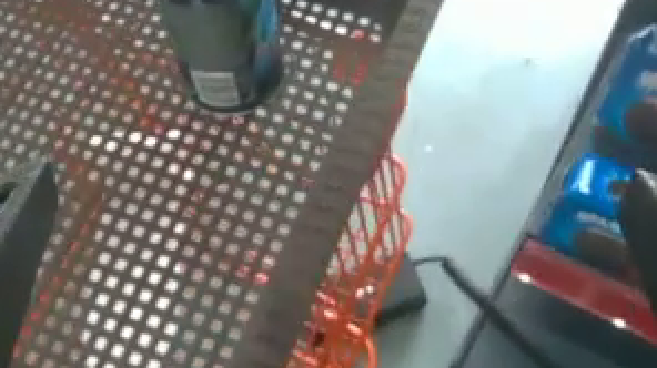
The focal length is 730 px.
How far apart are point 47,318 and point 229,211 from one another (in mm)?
117

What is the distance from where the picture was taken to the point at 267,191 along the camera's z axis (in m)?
0.418

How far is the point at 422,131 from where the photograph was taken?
1.309 meters

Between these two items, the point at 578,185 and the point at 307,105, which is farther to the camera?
the point at 578,185

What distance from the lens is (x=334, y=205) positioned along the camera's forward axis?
13.22 inches

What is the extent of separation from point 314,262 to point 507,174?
983 mm

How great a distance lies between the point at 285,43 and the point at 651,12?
448 mm

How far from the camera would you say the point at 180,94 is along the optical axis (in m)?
0.453

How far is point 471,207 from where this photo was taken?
4.038 feet

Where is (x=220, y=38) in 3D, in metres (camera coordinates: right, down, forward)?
(-0.056, -0.074, 0.374)

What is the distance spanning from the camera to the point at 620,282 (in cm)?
66.4

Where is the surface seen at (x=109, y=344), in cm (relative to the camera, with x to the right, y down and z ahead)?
(-11.7, 8.6, 37.5)

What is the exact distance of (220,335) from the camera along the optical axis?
37.8 cm

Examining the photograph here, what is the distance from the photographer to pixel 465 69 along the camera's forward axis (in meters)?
1.359

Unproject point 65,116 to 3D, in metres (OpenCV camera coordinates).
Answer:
(-0.165, -0.042, 0.448)

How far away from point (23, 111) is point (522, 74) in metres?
1.050

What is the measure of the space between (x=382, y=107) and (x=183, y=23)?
0.107 meters

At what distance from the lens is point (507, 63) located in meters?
1.355

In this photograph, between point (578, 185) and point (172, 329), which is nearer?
point (172, 329)

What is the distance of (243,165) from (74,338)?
0.449 feet
